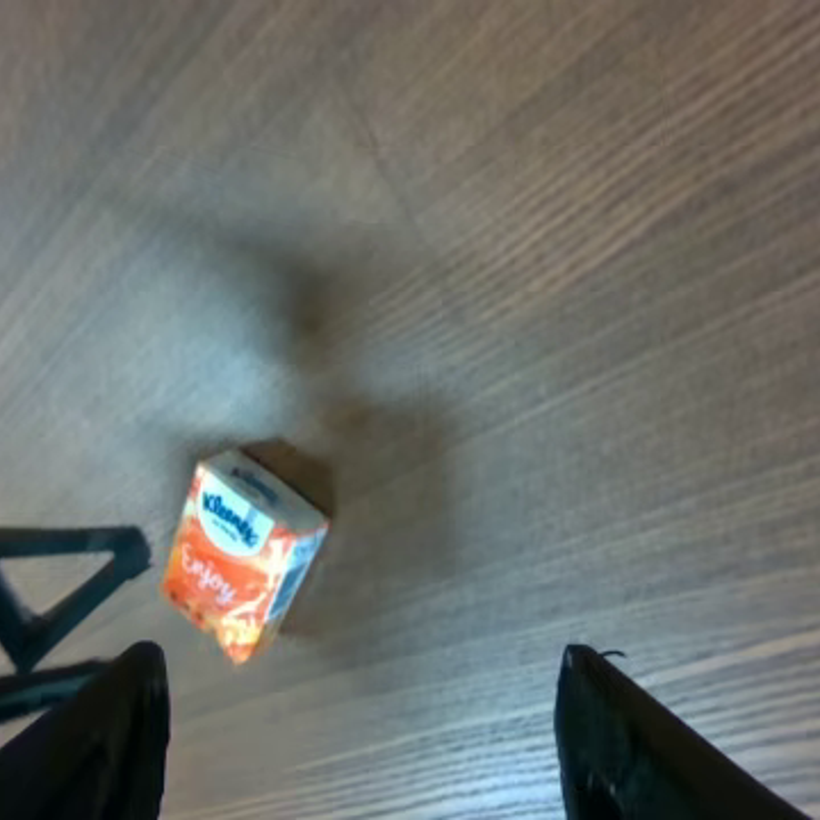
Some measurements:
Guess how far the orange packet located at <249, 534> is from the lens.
282 millimetres.

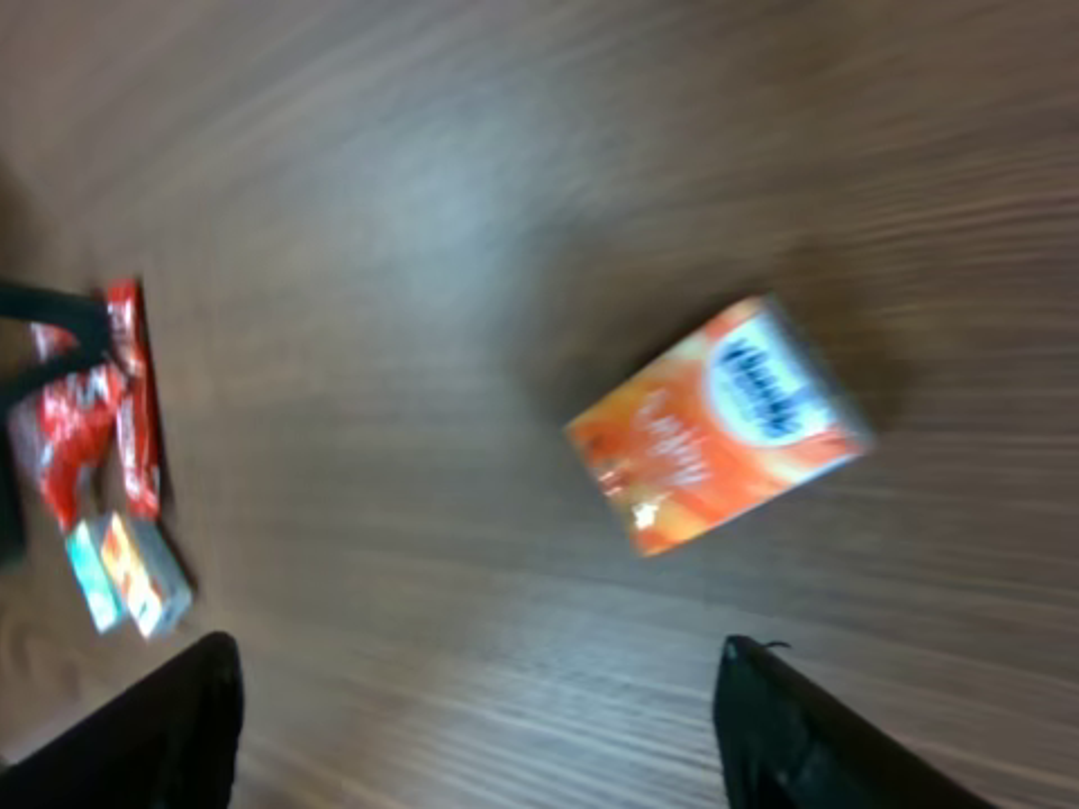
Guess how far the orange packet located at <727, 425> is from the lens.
210 millimetres.

